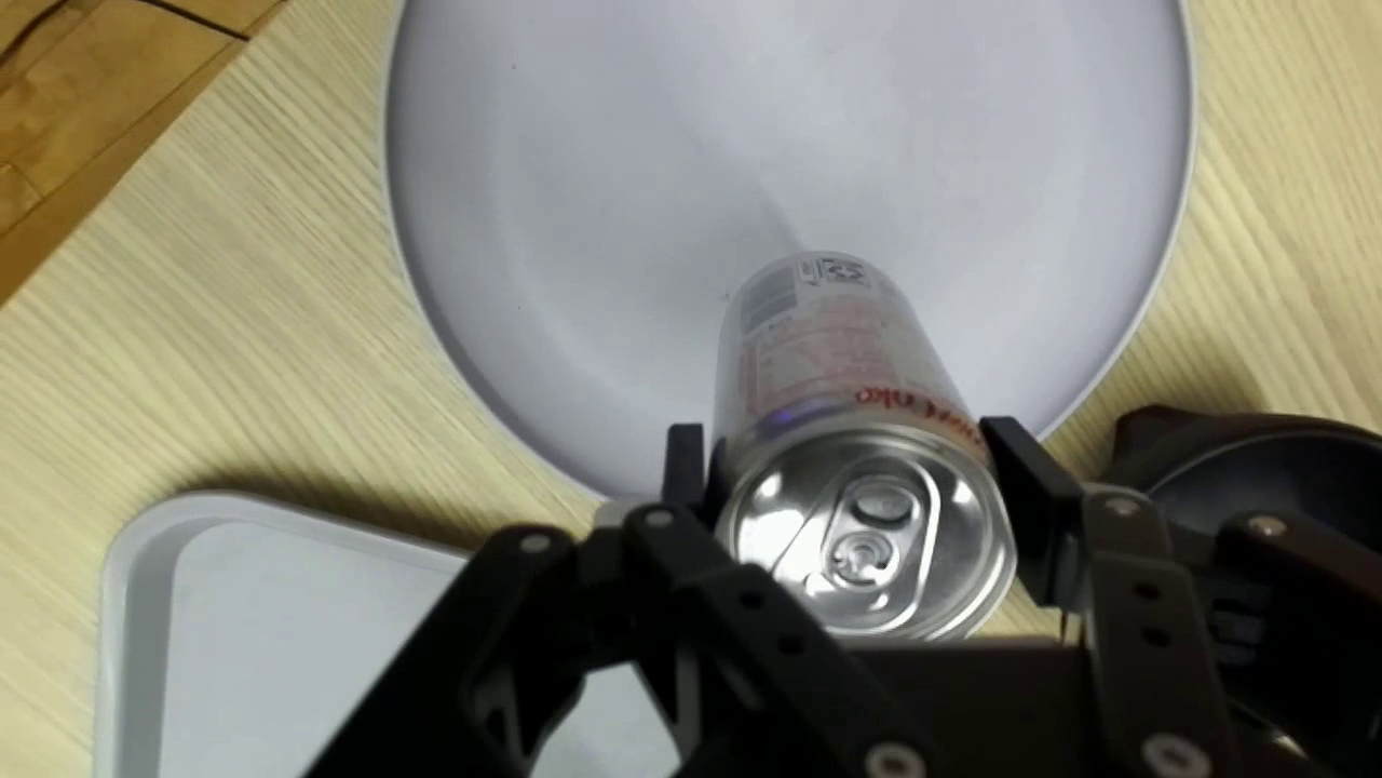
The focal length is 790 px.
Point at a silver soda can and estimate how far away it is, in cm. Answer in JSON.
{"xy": [866, 514], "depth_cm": 14.1}
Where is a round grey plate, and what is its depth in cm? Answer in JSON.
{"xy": [640, 144], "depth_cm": 26.9}
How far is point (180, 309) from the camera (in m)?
0.294
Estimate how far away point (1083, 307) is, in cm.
28.1
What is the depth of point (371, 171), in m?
0.275
